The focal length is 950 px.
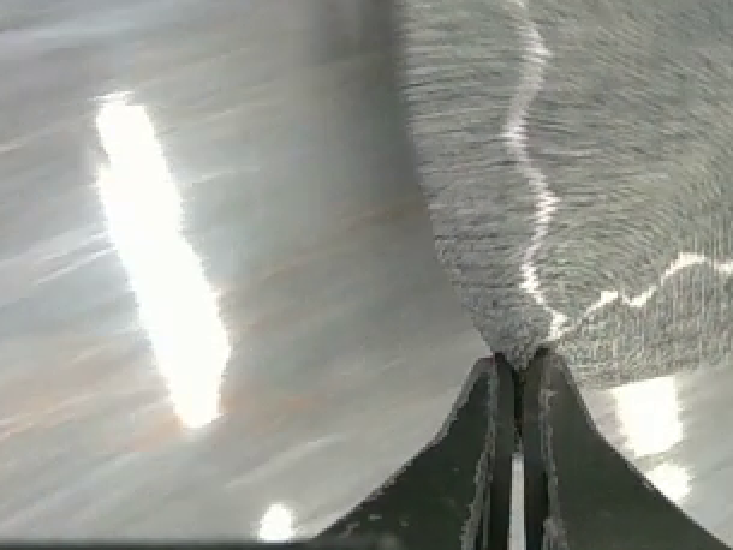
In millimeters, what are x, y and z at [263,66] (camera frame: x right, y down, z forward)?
(-16, -34, 159)

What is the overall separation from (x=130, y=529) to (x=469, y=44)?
4.28 inches

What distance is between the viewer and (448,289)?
171 mm

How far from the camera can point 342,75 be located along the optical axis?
16.0cm

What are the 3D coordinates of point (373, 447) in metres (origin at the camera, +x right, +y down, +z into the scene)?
(0.002, 0.033, 0.181)

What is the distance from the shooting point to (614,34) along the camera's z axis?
15.6 centimetres

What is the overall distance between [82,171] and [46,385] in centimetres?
3.9

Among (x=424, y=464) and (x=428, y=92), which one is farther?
(x=428, y=92)

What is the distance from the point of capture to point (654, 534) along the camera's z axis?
78 millimetres

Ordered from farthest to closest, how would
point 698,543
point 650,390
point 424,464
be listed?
point 650,390, point 424,464, point 698,543

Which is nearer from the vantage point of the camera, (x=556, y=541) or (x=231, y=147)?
(x=556, y=541)

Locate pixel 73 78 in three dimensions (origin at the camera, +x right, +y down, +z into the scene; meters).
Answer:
(-0.046, -0.032, 0.160)

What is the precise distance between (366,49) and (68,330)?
7.1 cm

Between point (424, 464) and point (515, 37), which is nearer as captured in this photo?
point (424, 464)

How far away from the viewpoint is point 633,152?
16.1 cm

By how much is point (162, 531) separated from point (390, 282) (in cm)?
6.5

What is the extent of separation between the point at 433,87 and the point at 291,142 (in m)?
0.026

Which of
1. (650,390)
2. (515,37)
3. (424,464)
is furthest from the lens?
(650,390)

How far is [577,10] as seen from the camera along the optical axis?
0.510 feet

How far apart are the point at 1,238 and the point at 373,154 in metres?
0.063

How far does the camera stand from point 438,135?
161mm

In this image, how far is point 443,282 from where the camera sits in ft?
0.560

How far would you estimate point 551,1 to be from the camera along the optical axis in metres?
0.155
